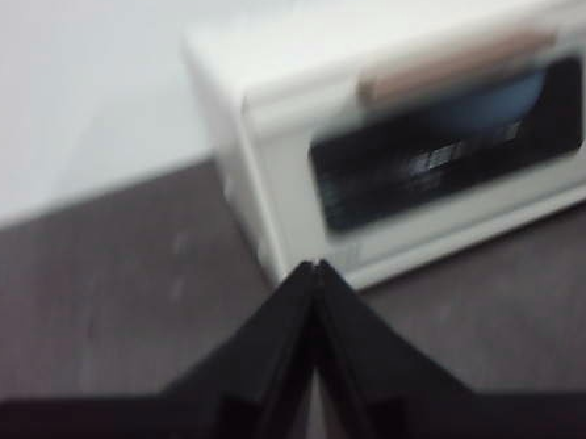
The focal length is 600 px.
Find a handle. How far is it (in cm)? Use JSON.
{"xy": [377, 87], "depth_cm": 36.9}
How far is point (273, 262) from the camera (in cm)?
43.1
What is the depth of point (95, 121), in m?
0.694
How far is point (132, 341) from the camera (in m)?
0.488
